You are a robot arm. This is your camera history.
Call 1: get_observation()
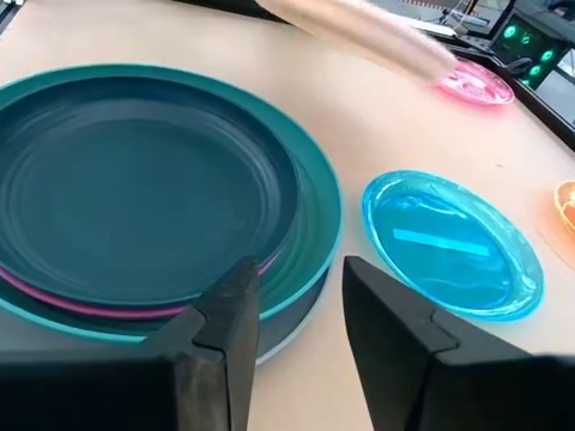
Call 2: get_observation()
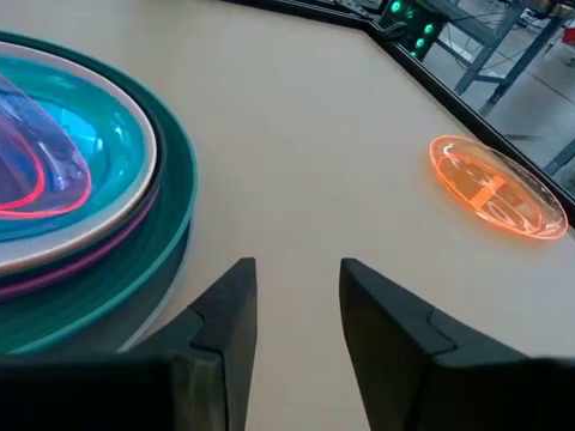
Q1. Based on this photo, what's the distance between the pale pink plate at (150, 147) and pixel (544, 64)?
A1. 507.3 centimeters.

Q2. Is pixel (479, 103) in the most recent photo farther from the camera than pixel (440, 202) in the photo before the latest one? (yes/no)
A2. Yes.

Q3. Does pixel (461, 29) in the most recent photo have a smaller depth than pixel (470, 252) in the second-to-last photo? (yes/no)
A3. No.

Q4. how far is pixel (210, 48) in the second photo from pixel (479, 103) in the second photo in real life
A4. 376.0 centimeters.

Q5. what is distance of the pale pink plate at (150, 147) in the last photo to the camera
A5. 22.7 centimeters.

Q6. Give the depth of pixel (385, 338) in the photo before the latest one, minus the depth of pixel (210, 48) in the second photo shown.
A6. -37.4 centimeters.

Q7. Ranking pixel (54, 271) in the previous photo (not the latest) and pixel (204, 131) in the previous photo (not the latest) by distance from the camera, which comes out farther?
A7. Pixel (204, 131) in the previous photo (not the latest).

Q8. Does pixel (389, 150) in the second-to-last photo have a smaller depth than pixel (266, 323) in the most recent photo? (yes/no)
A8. No.

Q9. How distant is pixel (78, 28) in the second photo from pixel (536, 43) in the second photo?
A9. 434.3 centimeters.

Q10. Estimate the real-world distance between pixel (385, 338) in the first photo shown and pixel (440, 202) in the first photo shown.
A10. 31.5 centimeters.

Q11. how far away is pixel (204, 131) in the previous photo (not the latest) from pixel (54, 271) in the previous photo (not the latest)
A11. 15.1 centimeters.

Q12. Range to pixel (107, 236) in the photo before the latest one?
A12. 22.6 centimeters.

